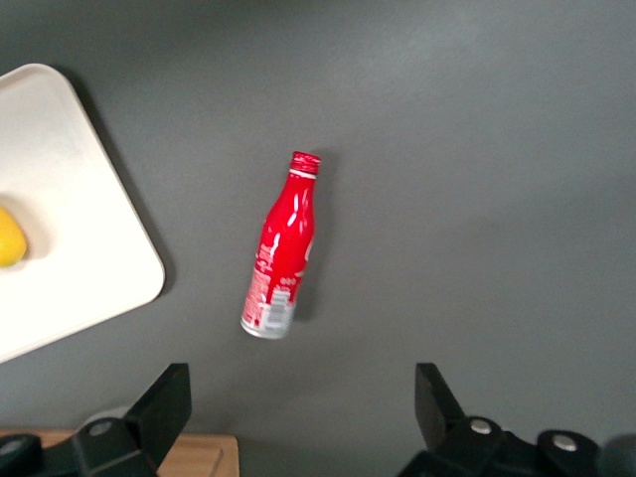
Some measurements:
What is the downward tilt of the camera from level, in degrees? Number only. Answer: 79
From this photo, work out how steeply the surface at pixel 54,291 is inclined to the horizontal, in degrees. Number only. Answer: 0
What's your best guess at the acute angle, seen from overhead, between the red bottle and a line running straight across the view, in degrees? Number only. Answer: 75
